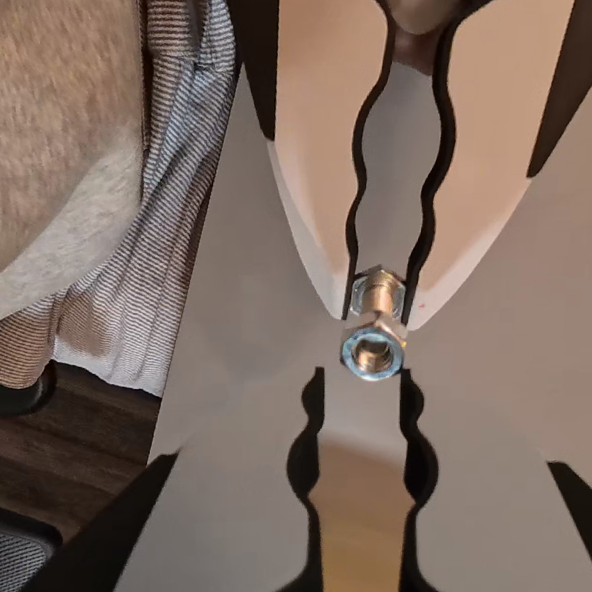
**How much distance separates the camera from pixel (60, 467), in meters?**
about 1.280 m

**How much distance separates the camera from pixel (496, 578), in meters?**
about 0.063 m

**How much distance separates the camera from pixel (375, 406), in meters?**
about 0.297 m

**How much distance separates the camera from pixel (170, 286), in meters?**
about 0.370 m

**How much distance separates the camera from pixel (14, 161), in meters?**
about 0.221 m

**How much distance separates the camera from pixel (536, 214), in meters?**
about 0.254 m

